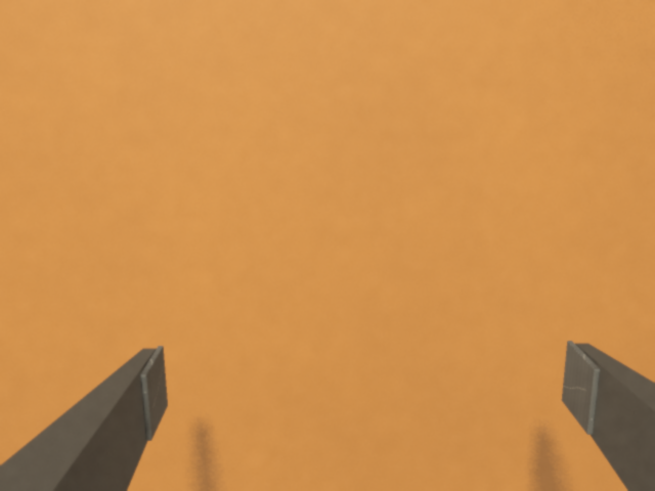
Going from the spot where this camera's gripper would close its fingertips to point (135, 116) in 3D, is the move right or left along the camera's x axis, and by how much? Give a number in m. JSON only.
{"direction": "left", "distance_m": 0.055}

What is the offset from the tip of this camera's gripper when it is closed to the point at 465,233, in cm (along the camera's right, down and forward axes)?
(2.8, -3.2, 2.4)

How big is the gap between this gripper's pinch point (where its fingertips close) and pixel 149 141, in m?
0.076

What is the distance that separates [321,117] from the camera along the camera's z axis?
156mm

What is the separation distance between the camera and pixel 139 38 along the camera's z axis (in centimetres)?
14.8

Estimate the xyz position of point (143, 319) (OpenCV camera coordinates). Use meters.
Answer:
(-0.049, 0.020, 0.168)

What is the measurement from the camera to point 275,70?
152 mm

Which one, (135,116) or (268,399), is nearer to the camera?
(135,116)

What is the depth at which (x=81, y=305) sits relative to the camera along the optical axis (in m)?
0.166

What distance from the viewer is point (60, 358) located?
17.0 cm

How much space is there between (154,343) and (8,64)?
7.7 cm

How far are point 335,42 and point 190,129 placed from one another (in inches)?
1.61

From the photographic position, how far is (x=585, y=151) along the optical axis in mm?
163

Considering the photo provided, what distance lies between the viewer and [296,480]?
0.185 metres

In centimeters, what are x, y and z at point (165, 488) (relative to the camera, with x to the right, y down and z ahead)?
(-4.7, 7.0, 18.3)

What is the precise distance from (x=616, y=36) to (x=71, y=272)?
0.149 metres

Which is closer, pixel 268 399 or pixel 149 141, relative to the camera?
pixel 149 141

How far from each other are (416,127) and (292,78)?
0.033 meters

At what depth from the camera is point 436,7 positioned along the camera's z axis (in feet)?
0.494

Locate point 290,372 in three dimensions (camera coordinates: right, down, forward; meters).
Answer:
(-0.010, 0.035, 0.175)

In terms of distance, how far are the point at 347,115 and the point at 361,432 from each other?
0.090 meters

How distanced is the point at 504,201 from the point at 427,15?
0.166 feet

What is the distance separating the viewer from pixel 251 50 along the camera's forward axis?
15.1 centimetres
